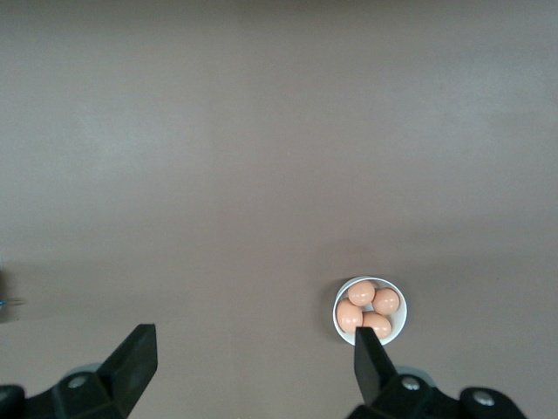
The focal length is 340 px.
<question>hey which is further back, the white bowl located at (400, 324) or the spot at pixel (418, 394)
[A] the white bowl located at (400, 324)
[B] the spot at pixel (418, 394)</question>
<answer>A</answer>
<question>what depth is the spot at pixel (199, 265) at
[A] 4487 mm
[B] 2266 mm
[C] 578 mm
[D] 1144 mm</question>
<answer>C</answer>
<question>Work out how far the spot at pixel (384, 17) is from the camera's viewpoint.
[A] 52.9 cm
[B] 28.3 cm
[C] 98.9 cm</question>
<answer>A</answer>
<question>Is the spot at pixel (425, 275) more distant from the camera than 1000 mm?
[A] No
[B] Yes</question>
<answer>A</answer>
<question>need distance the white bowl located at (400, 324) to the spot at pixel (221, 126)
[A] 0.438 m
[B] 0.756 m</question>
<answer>A</answer>
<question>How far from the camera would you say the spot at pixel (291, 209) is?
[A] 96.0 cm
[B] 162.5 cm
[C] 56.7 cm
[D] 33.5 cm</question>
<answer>C</answer>
